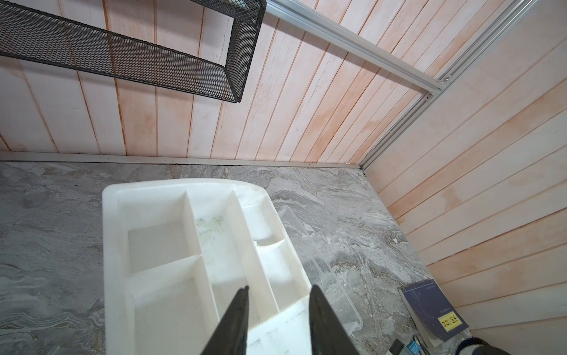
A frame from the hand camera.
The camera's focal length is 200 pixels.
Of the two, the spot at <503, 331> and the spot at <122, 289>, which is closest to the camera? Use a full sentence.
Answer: Looking at the spot at <503, 331> and the spot at <122, 289>, what sits nearer the lens is the spot at <122, 289>.
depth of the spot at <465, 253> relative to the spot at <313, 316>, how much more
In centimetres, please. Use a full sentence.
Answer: In this image, the spot at <465, 253> is behind the spot at <313, 316> by roughly 56.2 centimeters.
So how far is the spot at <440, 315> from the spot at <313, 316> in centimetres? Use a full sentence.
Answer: From the spot at <440, 315> to the spot at <313, 316> it is 70.7 centimeters.
